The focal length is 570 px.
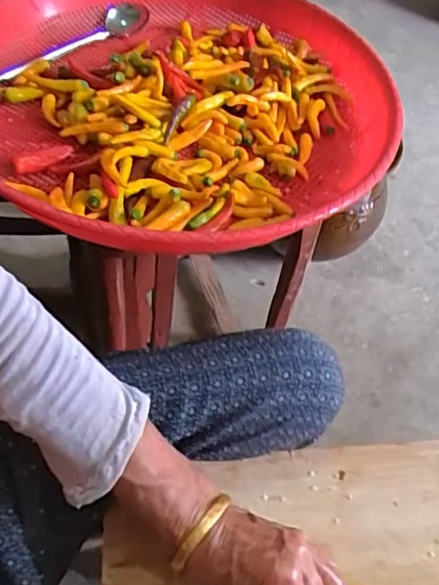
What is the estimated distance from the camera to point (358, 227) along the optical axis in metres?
0.908

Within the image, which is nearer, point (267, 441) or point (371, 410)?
point (267, 441)

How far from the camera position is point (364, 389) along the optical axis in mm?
901

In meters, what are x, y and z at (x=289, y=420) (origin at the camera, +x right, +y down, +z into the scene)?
(0.054, 0.099, 0.457)

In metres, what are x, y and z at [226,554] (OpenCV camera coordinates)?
(0.005, 0.170, 0.392)

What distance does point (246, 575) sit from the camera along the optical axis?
383 mm

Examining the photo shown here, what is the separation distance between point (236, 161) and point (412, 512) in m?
0.357

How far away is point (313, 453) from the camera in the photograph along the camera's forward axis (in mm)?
499

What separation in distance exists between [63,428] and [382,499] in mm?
267

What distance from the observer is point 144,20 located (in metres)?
0.736

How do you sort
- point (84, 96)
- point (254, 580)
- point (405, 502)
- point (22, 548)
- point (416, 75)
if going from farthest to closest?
point (416, 75) > point (84, 96) > point (405, 502) > point (22, 548) > point (254, 580)

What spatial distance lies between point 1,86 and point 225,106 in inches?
9.93

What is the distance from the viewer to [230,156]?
0.585 metres

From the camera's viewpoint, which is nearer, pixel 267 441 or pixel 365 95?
pixel 267 441

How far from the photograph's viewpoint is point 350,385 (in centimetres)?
90.4

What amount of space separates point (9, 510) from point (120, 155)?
313 millimetres

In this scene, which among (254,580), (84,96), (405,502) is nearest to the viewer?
(254,580)

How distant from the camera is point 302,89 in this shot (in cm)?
65.8

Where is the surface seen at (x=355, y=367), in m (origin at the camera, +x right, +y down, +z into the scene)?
(0.216, 0.118, 0.923)

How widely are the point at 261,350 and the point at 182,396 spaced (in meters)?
0.071

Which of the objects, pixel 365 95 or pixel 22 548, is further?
pixel 365 95

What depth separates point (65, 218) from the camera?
17.32 inches

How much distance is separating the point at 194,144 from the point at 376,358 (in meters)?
0.515
